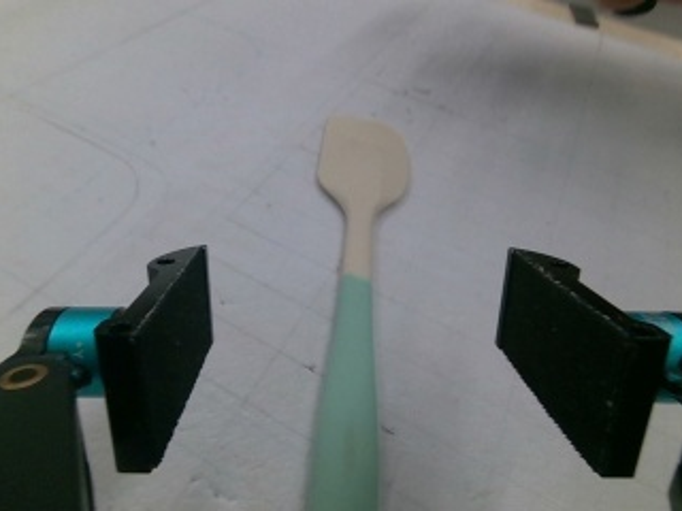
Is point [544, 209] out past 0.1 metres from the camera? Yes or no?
Yes.

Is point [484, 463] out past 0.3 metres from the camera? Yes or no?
No.

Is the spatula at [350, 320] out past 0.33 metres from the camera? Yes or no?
No.

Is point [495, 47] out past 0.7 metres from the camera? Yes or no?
No.

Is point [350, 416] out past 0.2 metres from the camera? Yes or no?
No.

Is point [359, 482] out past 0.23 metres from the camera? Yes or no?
No.

